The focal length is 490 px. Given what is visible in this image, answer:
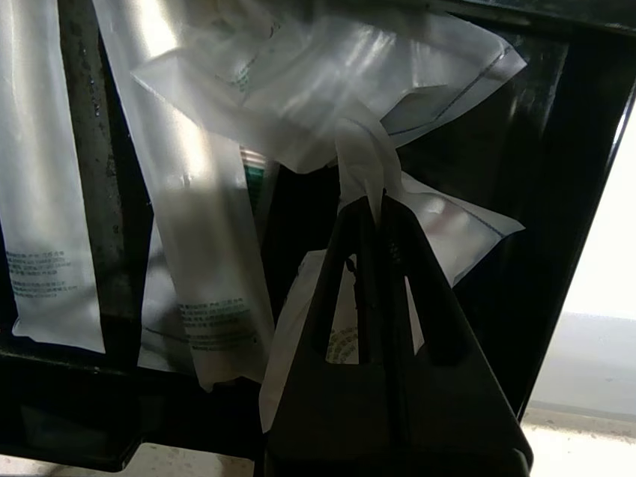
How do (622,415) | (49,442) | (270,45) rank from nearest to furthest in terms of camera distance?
1. (270,45)
2. (49,442)
3. (622,415)

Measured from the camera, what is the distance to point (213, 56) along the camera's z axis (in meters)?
0.137

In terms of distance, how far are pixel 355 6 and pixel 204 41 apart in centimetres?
4.4

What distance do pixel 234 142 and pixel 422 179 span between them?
0.062m

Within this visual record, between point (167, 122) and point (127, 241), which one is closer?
point (167, 122)

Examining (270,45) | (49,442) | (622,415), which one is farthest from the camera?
(622,415)

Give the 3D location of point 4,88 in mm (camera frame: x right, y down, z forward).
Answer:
(-94, -45, 147)

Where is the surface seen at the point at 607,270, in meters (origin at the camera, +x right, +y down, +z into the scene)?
(0.189, 0.021, 0.309)

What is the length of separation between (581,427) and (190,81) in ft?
0.684

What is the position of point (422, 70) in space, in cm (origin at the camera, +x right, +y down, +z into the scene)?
(2.8, -4.6, 13.1)

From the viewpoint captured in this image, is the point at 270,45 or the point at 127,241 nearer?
the point at 270,45

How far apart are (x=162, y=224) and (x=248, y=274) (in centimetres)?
3.1

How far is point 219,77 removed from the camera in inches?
5.35

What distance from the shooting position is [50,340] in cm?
17.8

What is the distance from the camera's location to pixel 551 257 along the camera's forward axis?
14.0cm

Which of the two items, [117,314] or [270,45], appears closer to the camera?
[270,45]

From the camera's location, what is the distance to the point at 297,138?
5.39 inches

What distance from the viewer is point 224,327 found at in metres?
0.160

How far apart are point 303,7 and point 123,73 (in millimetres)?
59

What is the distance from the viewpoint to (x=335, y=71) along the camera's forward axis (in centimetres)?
13.0

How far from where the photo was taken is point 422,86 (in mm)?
133

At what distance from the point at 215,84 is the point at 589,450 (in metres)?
0.211

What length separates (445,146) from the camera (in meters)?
0.156
